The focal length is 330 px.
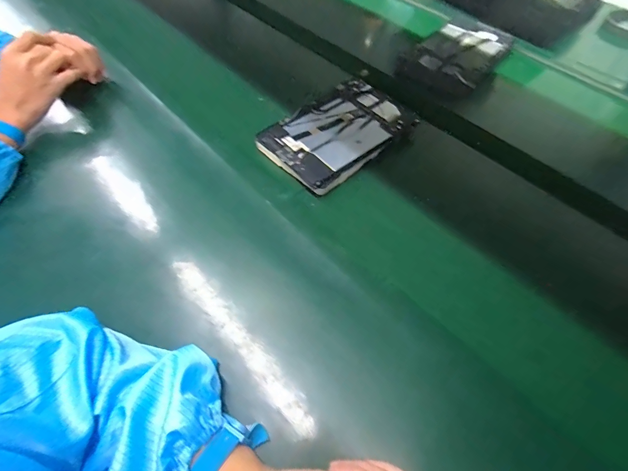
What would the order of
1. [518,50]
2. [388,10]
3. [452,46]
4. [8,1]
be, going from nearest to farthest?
1. [452,46]
2. [518,50]
3. [8,1]
4. [388,10]

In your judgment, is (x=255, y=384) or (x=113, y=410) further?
(x=255, y=384)

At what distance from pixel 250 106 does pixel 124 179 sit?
33.92 inches

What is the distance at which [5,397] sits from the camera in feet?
0.75

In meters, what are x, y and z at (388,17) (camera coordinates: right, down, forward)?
(0.284, -0.838, 1.256)

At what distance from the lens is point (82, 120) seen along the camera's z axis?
0.59 m

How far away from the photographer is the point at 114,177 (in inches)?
23.91

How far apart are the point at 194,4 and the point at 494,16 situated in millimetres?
1502

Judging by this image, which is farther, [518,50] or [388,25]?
[388,25]

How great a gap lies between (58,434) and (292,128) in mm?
469

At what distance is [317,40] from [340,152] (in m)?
1.03

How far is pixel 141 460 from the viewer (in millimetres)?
261

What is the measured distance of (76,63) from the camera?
1.841 ft

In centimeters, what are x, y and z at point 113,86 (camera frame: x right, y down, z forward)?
(-39.8, -29.5, 64.8)

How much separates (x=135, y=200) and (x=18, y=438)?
0.51m

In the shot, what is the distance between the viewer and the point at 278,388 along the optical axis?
347 mm

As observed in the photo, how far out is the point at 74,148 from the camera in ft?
1.88

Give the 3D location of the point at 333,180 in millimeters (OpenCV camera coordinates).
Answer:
(30, -82, 491)

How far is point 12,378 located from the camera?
24.3 centimetres

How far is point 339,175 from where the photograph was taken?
49.0cm

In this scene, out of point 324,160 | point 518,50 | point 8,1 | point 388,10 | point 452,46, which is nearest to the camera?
point 324,160

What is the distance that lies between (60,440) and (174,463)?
0.279 feet
